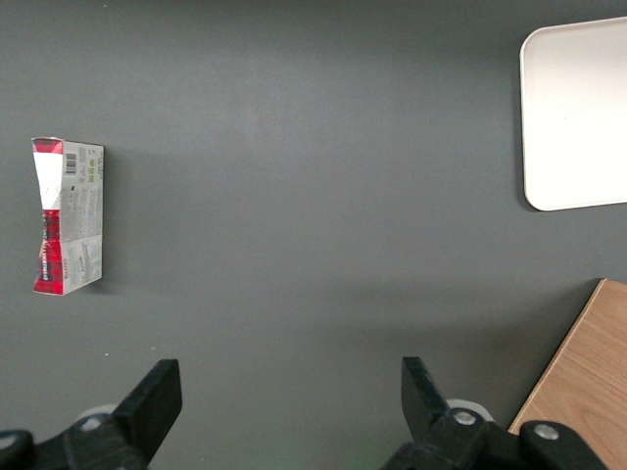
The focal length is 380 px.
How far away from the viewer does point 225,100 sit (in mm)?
574

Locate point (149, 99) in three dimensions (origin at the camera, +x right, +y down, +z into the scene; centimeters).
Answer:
(-25.4, -21.5, 57.6)

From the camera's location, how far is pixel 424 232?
59.9 centimetres

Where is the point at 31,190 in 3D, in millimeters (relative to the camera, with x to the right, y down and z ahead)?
(-453, -79, 601)

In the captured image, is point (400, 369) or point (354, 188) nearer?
point (354, 188)

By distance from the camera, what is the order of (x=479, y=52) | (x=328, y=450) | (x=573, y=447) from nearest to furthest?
1. (x=573, y=447)
2. (x=479, y=52)
3. (x=328, y=450)

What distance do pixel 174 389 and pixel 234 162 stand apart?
48.3 centimetres

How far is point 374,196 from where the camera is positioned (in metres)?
0.592

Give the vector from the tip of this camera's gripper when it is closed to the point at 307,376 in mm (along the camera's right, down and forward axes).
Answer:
(-3, 178, 476)

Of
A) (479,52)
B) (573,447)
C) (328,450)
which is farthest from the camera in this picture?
(328,450)

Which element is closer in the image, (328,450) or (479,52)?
(479,52)

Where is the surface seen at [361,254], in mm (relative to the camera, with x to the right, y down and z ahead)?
(73, 22, 606)

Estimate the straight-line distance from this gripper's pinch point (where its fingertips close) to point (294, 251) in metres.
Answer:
0.446

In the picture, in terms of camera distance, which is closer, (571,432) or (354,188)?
(571,432)

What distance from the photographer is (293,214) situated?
59.8 centimetres

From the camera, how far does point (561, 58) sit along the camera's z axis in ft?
1.815

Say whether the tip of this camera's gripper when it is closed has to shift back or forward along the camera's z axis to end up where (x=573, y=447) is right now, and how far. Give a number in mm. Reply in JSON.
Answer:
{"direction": "back", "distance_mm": 74}

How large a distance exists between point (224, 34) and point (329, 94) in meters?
0.178

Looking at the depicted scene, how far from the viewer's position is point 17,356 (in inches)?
25.36

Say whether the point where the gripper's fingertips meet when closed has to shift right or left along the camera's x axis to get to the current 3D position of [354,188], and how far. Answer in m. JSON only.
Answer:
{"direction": "right", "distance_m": 0.071}

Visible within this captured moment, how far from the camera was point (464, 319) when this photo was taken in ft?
2.032

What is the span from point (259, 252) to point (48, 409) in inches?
18.45

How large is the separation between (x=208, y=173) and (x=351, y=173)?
0.729 feet

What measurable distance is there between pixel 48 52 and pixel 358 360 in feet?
2.226

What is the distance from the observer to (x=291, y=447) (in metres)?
0.661

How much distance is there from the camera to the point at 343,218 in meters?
0.598

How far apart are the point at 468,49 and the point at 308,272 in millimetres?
413
